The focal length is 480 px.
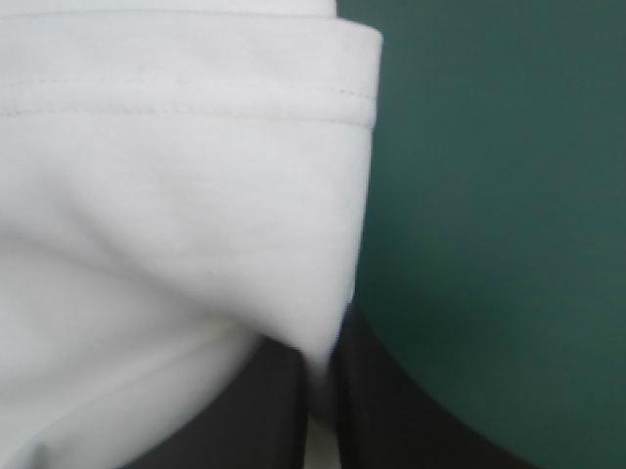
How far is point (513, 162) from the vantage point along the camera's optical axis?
16.4cm

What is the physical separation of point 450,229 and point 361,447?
114 millimetres

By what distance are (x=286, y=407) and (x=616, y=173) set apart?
5.58 inches

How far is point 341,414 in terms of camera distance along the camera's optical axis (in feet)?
0.319

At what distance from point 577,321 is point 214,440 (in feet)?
0.461

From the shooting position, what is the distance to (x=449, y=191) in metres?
0.166

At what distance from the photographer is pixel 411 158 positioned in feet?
0.550

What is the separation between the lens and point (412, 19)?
0.540ft

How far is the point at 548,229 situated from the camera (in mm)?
163

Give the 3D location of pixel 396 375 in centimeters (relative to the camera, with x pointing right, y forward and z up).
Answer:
(1.5, 8.5, -2.9)

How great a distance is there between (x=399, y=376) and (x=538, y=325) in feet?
0.329

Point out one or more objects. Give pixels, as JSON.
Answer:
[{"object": "T-shirt", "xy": [177, 196]}]

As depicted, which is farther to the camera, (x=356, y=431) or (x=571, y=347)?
(x=571, y=347)

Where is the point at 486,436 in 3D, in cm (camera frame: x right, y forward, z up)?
(5.9, 16.5, -7.6)

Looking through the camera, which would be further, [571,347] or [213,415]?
[571,347]

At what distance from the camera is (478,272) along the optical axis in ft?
0.543

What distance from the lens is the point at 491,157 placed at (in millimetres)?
165
